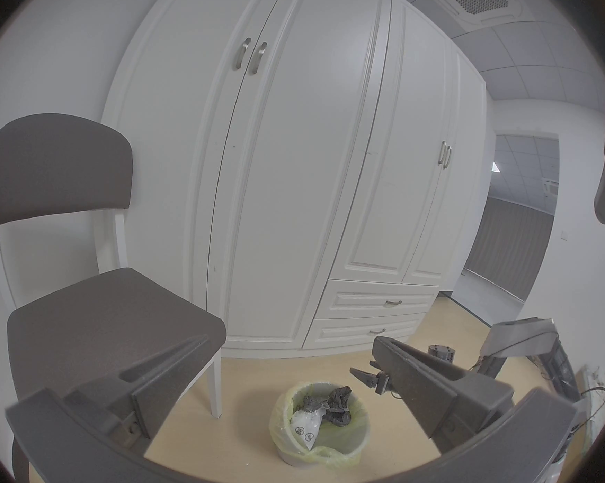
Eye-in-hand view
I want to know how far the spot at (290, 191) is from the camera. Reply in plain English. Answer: I'd say 493 mm.
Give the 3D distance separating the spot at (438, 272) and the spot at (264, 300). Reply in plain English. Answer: Roughly 911 mm in a straight line.
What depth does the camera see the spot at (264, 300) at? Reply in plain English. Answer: 580 mm from the camera.
